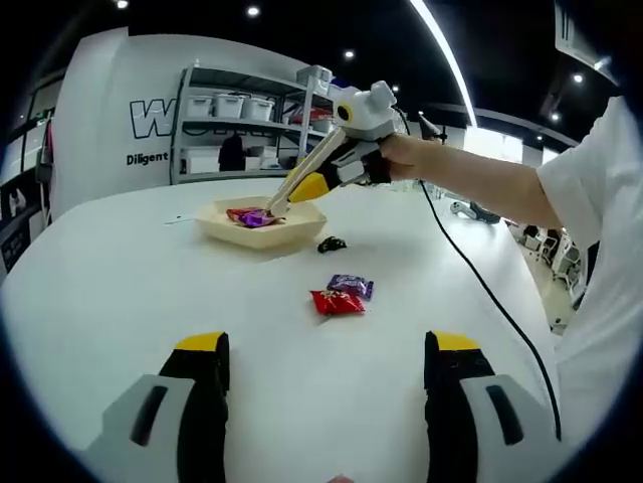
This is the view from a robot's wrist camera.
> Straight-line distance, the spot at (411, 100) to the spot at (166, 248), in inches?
Just about 221.2 inches.
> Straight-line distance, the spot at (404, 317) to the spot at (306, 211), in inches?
Just about 10.9 inches.
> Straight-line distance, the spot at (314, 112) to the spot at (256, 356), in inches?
Just about 138.8 inches.
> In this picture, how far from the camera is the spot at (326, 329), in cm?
About 15.5 centimeters.
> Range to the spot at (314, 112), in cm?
Approximately 292.0 centimeters.
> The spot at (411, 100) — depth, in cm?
It's 402.5 centimeters away.
